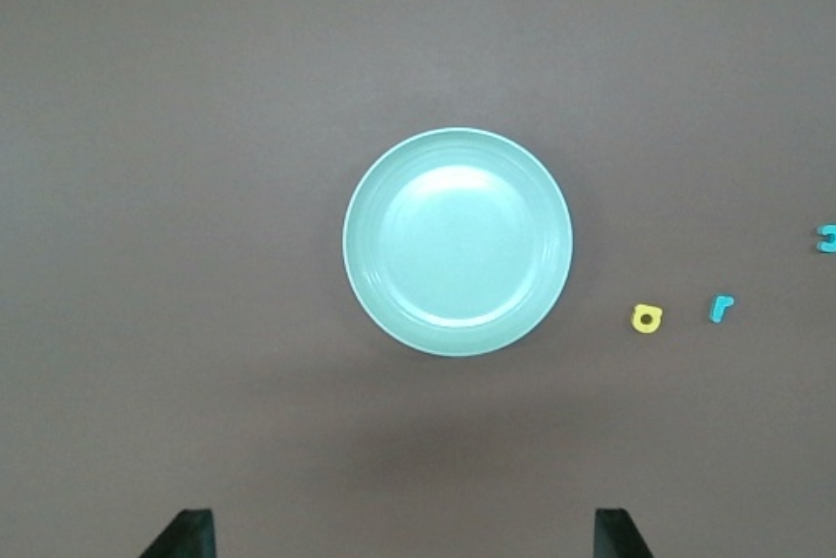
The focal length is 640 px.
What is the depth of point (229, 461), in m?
0.60
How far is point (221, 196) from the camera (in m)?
0.57
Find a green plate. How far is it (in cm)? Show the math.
Pixel: (459, 242)
Endpoints: (343, 242), (571, 242)
Span in the image = 571 - 343 = 228 px
Physical span: about 19.7 cm
Depth = focal length * physical span / span in the image = 640 * 19.7 / 228 = 55.3 cm
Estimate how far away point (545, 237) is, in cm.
56.3
